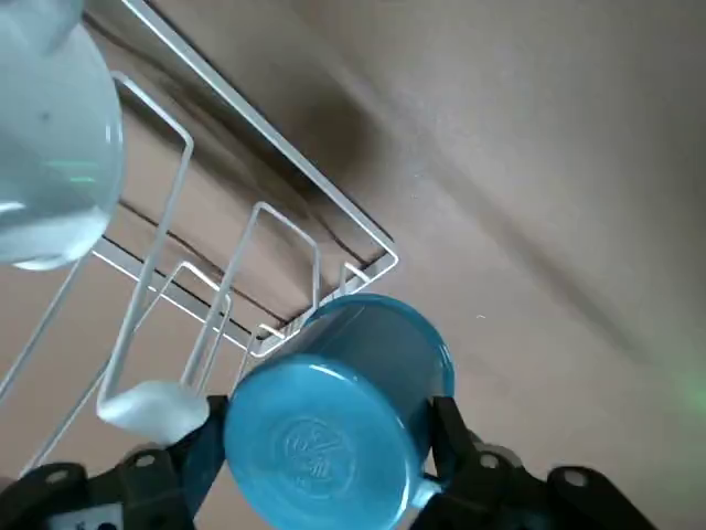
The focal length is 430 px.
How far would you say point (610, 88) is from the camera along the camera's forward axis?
8.49 inches

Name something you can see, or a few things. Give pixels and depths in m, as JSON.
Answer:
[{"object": "blue cup", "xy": [337, 413], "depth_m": 0.126}]

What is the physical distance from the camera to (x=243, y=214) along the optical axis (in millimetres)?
251

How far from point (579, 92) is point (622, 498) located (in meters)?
0.197

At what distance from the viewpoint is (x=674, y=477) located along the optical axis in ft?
1.641

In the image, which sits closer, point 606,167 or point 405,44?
point 405,44

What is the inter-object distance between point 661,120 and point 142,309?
1.086ft

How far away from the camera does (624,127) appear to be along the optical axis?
229 millimetres

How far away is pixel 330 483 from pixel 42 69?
0.131m

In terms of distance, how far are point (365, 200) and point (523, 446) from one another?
1.121 feet

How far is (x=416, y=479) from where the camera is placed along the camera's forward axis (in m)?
0.126

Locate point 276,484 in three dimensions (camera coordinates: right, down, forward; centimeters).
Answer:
(-2.5, 6.8, 13.6)

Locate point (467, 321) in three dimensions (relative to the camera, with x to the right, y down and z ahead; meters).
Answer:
(0.084, 0.038, 0.319)

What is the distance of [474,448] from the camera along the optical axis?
108 millimetres

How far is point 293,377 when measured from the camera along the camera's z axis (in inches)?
4.96

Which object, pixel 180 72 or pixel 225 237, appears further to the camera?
pixel 225 237

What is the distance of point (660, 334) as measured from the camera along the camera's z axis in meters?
0.338

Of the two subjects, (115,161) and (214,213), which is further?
(214,213)
